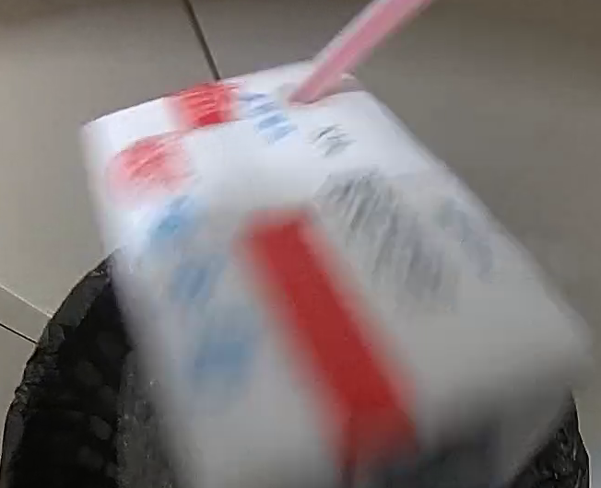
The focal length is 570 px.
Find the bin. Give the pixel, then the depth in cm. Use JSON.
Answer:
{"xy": [32, 432], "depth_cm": 25.1}

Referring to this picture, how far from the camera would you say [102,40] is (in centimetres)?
20.0

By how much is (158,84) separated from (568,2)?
153 millimetres

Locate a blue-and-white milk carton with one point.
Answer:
[327,319]

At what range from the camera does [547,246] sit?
0.807 ft

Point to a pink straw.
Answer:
(382, 16)

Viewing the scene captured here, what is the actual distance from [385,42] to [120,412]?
0.242 meters

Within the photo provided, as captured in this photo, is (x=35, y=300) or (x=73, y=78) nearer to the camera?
(x=73, y=78)

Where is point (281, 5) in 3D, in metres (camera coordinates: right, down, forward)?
(-0.007, -0.076, 0.168)

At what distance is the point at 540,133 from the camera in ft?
0.603

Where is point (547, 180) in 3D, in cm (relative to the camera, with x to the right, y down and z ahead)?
(9.4, -2.8, 20.4)

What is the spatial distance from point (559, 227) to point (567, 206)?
0.058 feet

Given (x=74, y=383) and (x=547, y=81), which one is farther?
(x=74, y=383)

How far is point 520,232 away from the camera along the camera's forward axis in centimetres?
24.5

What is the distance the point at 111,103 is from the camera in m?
0.239

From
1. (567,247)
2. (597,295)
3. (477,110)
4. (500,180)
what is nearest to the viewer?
(477,110)

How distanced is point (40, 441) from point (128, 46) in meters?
0.192

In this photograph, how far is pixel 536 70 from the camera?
15.9cm

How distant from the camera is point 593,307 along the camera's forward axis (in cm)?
28.5

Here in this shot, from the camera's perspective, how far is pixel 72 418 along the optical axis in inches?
10.72
